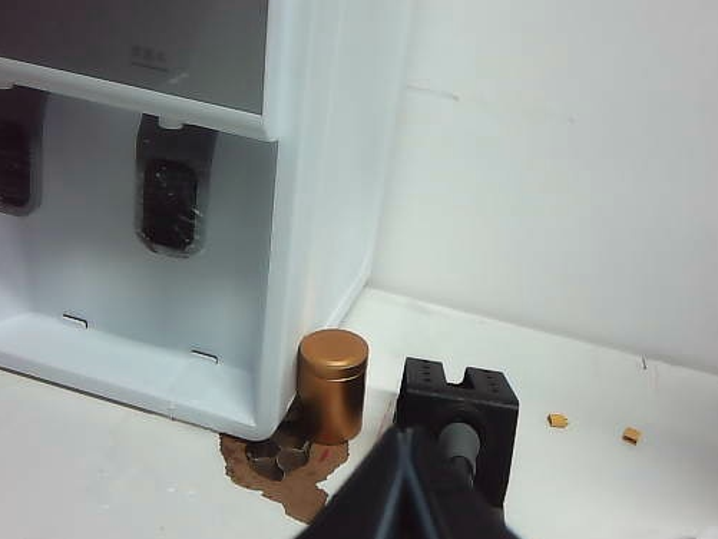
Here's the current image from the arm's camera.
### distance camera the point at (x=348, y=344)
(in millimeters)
436

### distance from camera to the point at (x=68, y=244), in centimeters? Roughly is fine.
46

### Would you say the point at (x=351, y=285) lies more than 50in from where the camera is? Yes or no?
No

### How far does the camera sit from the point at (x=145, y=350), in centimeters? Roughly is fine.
48

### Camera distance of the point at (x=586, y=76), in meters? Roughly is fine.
0.52

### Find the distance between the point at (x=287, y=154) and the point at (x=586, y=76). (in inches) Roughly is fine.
12

